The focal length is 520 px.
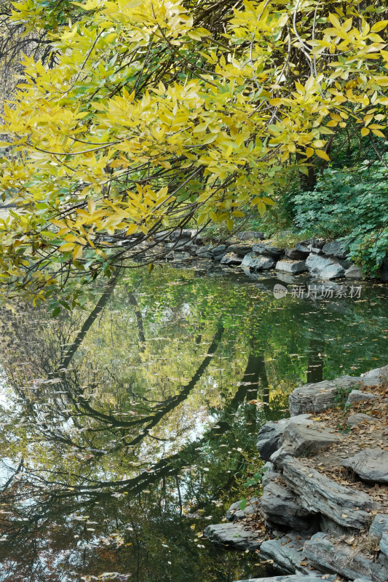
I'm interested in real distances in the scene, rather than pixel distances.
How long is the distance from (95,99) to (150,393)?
4770 millimetres

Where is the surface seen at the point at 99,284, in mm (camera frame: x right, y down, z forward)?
(-2902, -212, 15828)

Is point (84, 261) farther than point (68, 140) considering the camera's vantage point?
Yes

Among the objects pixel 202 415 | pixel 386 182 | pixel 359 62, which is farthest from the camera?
pixel 386 182

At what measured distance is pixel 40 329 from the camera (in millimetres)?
10344

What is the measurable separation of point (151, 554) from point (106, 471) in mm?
1307

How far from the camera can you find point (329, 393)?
4828 mm

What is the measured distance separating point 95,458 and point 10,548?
4.42ft

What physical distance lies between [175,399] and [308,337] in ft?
10.4

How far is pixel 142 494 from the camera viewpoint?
4.59 metres

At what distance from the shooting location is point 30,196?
2463mm

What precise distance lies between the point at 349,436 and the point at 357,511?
2.85 feet

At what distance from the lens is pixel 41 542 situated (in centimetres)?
398

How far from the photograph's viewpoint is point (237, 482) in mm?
4582

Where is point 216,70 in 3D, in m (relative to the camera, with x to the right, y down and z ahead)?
(0.10, -0.97, 2.28)

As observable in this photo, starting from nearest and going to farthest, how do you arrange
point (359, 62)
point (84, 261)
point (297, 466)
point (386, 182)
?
point (359, 62) → point (84, 261) → point (297, 466) → point (386, 182)

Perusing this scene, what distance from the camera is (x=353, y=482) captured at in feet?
11.2

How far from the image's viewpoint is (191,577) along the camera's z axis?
3.52 metres

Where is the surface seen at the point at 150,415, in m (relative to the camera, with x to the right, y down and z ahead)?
(-0.52, 1.48, 6.16)

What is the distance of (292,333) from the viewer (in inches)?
358

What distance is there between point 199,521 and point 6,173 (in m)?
3.12

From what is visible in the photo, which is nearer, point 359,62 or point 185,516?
point 359,62

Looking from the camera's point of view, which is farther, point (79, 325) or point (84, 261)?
point (79, 325)
